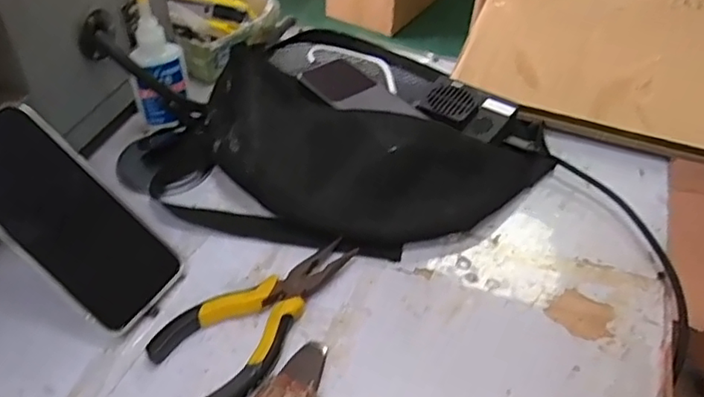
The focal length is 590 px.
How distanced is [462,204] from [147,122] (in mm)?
286

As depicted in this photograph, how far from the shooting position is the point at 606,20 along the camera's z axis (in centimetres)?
67.8

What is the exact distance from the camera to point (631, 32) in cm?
65.8

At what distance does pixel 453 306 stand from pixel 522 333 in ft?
0.157

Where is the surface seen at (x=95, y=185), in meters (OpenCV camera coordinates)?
(-0.179, -0.009, 0.398)

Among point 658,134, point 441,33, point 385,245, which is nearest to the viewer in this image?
point 385,245

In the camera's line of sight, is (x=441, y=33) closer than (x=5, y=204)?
No

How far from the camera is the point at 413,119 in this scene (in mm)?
465

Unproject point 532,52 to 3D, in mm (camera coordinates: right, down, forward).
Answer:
(176, -143, 603)

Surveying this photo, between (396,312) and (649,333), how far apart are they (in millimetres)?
165

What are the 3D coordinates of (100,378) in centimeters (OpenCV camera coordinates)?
(-15.8, 11.3, 35.3)

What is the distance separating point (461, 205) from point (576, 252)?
0.295ft

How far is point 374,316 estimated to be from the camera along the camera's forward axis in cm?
39.7

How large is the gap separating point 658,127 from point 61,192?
48.5 centimetres

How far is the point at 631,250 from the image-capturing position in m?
0.454

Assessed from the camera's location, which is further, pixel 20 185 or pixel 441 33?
pixel 441 33

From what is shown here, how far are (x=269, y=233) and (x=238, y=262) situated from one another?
35mm

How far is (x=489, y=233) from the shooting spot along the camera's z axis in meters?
0.460

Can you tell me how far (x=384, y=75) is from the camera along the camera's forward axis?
0.573 m

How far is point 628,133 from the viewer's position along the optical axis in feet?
1.732

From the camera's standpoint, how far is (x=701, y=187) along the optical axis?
0.720 meters

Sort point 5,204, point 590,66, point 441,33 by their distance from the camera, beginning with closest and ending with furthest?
point 5,204 < point 590,66 < point 441,33

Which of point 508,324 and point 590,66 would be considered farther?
point 590,66
